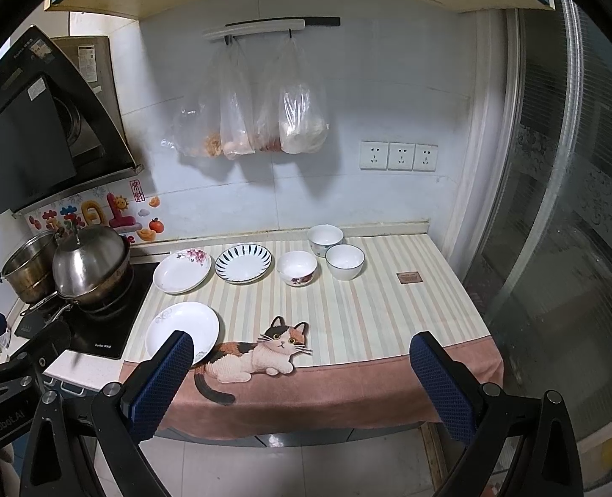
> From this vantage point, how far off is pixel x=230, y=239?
In camera coordinates, pixel x=230, y=239 has a depth of 34.9 inches.
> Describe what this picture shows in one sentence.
A robot's grippers reach toward a kitchen counter with plates and bowls on a striped cover, with a stove and pots to the left and plastic bags hanging on the tiled wall.
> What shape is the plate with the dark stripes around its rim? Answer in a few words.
Round
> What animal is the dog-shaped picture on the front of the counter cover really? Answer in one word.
Cat
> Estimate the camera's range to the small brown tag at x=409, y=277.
The depth at the small brown tag at x=409, y=277 is 29.1 inches.
